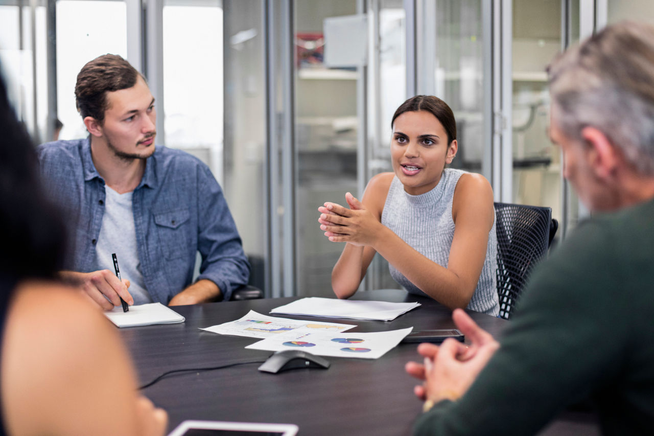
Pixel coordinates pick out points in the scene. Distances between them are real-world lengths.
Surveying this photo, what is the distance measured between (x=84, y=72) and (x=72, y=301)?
2003 millimetres

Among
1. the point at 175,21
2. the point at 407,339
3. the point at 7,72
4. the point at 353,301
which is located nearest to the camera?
the point at 7,72

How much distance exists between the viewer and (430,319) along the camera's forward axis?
4.91 feet

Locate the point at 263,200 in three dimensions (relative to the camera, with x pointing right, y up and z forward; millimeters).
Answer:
(-459, 126, 4020)

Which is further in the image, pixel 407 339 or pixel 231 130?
pixel 231 130

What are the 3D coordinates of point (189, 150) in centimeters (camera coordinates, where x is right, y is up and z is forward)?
(-94, 47, 379)

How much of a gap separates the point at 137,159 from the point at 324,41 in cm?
222

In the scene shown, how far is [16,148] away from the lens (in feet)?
1.57

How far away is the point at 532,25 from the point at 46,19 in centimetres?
292

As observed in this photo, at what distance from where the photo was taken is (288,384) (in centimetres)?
103

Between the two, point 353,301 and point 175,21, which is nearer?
point 353,301

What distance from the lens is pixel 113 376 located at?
49cm

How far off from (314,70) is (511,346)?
12.0ft

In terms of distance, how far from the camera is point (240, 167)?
397 cm

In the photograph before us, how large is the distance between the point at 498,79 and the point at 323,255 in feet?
5.79

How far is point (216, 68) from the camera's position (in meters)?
3.81

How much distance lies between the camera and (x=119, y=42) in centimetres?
333

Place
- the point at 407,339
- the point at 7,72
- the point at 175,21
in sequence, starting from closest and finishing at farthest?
the point at 7,72 → the point at 407,339 → the point at 175,21

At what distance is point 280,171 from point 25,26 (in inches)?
70.6

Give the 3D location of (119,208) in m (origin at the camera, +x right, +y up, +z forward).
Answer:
(-0.82, 0.04, 2.20)

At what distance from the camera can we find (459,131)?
148 inches

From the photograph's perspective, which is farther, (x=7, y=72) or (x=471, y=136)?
(x=471, y=136)

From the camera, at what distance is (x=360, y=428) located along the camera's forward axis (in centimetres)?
84
